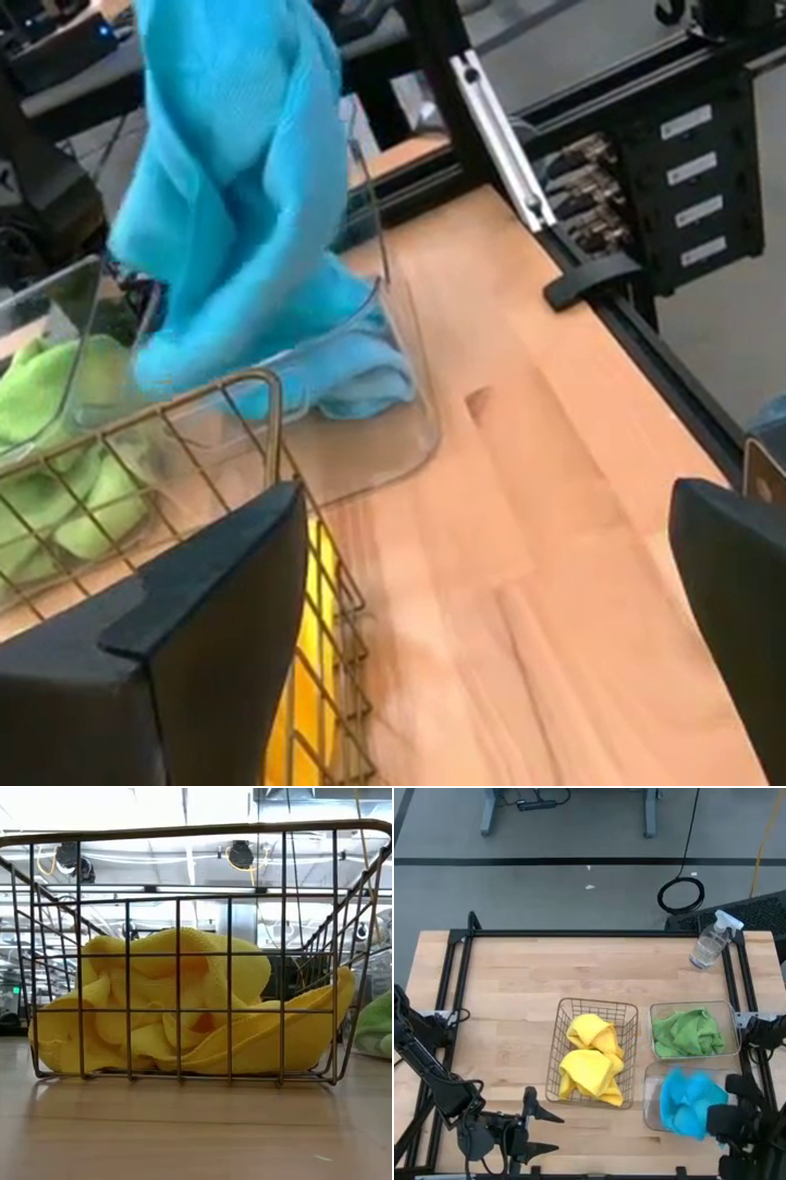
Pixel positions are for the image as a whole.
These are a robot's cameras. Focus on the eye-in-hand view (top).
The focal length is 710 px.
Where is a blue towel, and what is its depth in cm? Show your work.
Location: (232, 199)
Opposite edges: (111, 235), (345, 192)
Size in the image = √((345 - 111)² + (235 - 192)²) = 238 px
True size ≈ 12.2 cm
Depth = focal length × true size / size in the image = 710 × 12.2 / 238 = 36.4 cm
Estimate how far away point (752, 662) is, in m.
0.084
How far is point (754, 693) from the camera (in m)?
0.084
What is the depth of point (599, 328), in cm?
41.4
